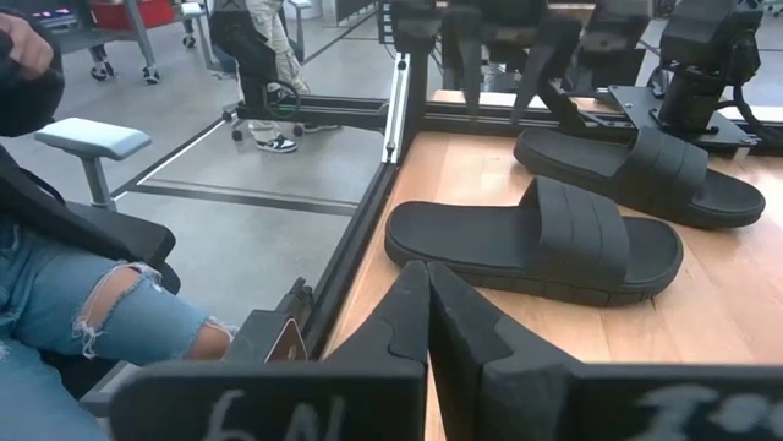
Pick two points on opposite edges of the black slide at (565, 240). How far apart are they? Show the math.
Physical size ≈ 23.0 cm
Edge pixels: (393, 211), (681, 261)
Size in the image = √((681 - 393)² + (261 - 211)²) = 292 px
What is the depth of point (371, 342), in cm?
6.3
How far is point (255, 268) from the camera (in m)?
1.562
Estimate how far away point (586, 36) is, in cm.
27.9
